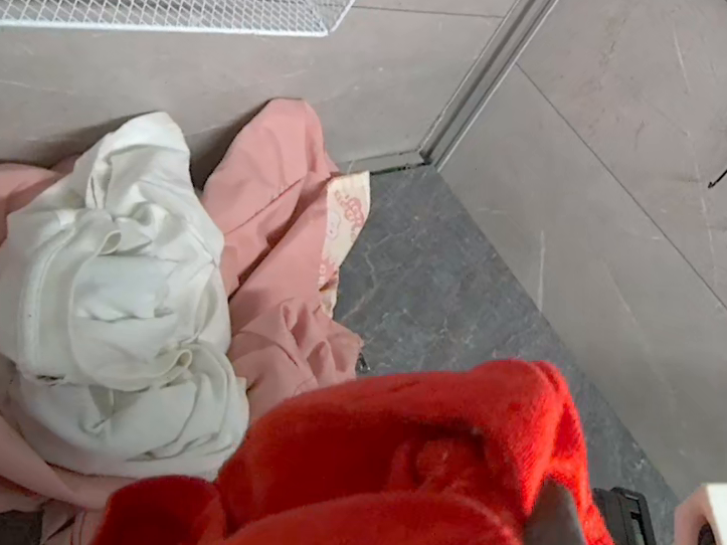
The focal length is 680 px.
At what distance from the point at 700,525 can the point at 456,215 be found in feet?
2.45

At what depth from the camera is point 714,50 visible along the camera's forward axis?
0.69 metres

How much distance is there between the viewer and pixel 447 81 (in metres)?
0.91

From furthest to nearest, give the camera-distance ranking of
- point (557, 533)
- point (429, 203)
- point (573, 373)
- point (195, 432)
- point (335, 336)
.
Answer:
1. point (429, 203)
2. point (573, 373)
3. point (335, 336)
4. point (195, 432)
5. point (557, 533)

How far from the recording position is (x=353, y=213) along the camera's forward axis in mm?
776

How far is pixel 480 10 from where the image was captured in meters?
0.81

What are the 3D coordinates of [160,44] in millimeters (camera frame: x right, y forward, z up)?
(-164, 601, 182)

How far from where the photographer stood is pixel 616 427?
2.689ft

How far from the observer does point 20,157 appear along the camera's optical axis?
0.62m

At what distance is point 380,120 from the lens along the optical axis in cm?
88.3

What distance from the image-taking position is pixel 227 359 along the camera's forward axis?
0.57 meters

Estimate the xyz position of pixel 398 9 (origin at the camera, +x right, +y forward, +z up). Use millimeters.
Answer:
(39, 721, 270)

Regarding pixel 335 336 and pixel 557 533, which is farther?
pixel 335 336

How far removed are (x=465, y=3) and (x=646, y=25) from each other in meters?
0.23

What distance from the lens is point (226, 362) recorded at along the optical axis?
22.49 inches

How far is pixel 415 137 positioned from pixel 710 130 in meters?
0.42

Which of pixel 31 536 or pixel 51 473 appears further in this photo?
pixel 31 536

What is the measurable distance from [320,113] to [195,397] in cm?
36.8

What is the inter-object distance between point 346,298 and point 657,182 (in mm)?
396

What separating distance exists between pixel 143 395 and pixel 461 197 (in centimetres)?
60.7

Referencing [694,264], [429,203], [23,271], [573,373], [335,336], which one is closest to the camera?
[23,271]

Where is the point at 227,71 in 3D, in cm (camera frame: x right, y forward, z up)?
(-12.3, 66.4, 18.0)
